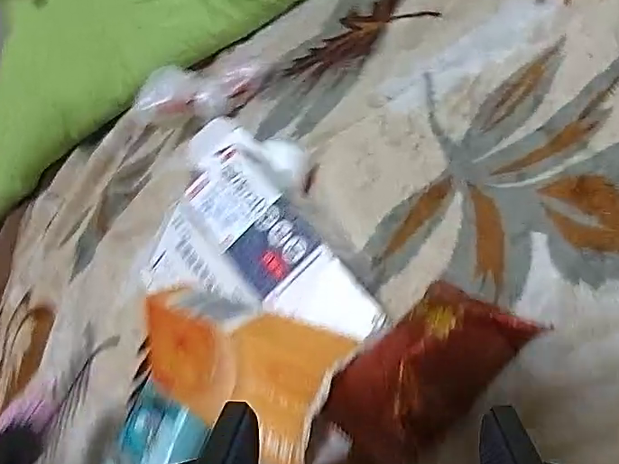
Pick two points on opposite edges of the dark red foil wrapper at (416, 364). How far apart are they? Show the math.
True span ≈ 3.9 cm
Edge pixels: (383, 334), (468, 412)
Span in the image = sqrt((468 - 383)^2 + (412 - 334)^2) = 115 px
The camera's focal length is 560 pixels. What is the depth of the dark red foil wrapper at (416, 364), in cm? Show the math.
Depth = focal length * true span / span in the image = 560 * 3.9 / 115 = 19.0 cm
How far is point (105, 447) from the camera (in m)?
0.30
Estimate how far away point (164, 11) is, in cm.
45.0
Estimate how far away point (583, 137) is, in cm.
20.2
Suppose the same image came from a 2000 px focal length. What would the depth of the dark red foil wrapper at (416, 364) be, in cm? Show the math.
Depth = focal length * true span / span in the image = 2000 * 3.9 / 115 = 67.8 cm
